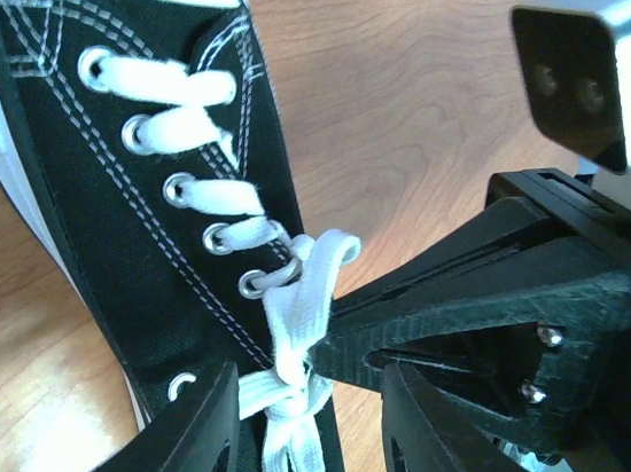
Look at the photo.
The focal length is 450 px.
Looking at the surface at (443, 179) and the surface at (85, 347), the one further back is the surface at (443, 179).
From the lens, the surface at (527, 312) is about 11.3 centimeters away.
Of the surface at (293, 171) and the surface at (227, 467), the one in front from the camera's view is the surface at (227, 467).
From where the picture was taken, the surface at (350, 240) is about 12.1 centimeters away.
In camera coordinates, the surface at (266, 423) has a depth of 13.5 centimeters.
